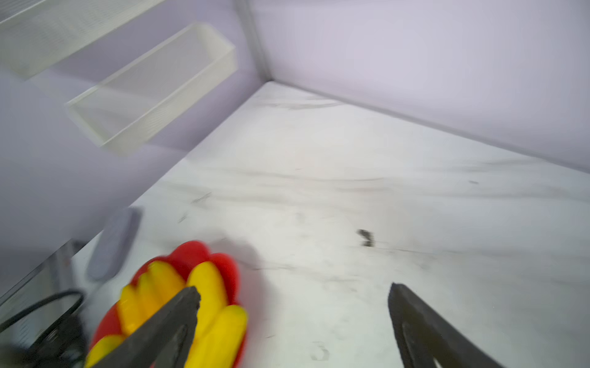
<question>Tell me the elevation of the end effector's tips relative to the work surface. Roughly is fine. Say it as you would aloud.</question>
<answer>two hundred fifty-five millimetres</answer>
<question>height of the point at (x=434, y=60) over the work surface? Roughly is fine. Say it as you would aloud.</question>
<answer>one hundred eleven millimetres</answer>
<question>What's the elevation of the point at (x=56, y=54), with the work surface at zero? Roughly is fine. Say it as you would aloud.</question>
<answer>three hundred six millimetres</answer>
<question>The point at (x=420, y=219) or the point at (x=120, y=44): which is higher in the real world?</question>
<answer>the point at (x=120, y=44)</answer>
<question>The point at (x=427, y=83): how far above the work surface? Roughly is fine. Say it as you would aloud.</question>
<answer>sixty-eight millimetres</answer>
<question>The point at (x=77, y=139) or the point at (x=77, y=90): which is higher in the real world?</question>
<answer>the point at (x=77, y=90)</answer>
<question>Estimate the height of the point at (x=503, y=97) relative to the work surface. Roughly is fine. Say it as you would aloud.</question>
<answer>sixty-seven millimetres</answer>
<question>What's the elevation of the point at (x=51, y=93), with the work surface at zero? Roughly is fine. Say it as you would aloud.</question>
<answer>two hundred fifty-five millimetres</answer>
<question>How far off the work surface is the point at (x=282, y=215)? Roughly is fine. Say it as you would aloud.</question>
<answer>zero millimetres</answer>
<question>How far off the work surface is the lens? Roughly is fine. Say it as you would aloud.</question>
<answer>three hundred fifty-seven millimetres</answer>
